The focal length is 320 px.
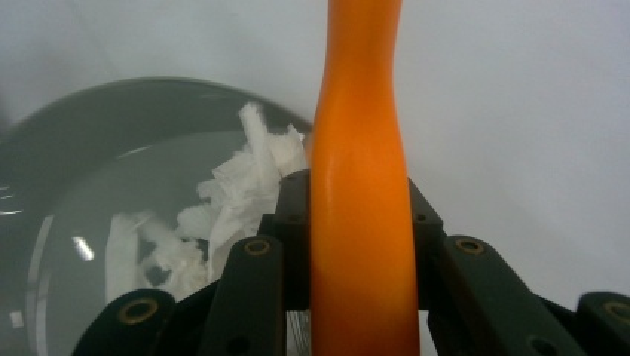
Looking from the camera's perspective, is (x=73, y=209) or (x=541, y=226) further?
(x=73, y=209)

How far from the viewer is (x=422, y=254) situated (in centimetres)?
8.0

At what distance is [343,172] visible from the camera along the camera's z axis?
0.254 ft

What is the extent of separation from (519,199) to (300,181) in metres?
0.10

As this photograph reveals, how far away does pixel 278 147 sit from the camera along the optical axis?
16.1cm

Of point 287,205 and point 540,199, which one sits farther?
point 540,199

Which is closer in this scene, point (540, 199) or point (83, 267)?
point (540, 199)

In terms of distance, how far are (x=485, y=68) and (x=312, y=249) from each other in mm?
144

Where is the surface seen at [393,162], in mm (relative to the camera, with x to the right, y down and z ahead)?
(19, -4, 79)

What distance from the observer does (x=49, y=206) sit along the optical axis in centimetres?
17.4

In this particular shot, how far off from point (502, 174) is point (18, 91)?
0.941ft

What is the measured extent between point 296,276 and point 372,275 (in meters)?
0.02

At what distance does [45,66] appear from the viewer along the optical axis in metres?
0.21

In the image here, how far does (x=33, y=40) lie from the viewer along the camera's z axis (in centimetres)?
21.8

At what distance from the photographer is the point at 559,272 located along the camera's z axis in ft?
0.43

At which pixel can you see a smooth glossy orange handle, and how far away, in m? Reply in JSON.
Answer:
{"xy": [361, 184], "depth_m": 0.076}

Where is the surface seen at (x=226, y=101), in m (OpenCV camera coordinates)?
(-0.049, -0.042, 0.180)

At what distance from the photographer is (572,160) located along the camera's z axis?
14.4cm
